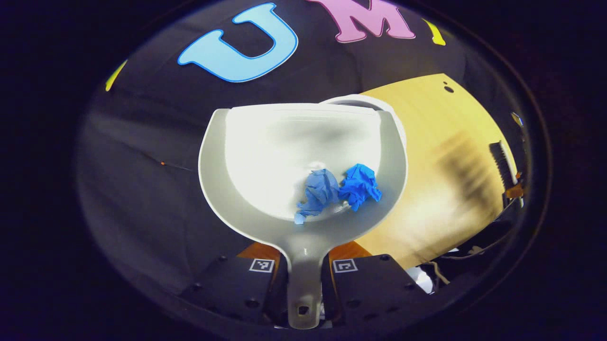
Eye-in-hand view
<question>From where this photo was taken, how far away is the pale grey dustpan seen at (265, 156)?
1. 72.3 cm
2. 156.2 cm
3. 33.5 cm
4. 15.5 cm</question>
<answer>4</answer>
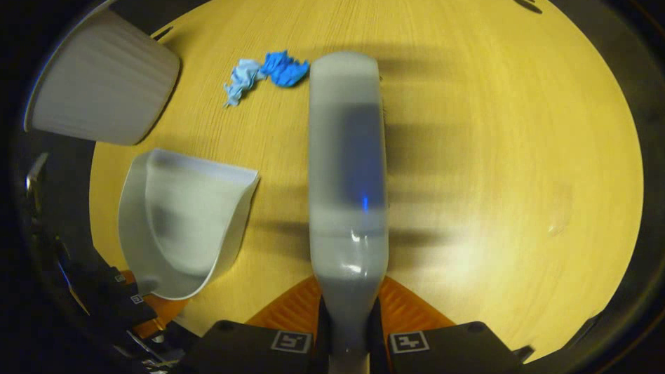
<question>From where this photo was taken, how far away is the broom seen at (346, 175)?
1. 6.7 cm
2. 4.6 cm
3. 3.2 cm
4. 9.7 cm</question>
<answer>4</answer>
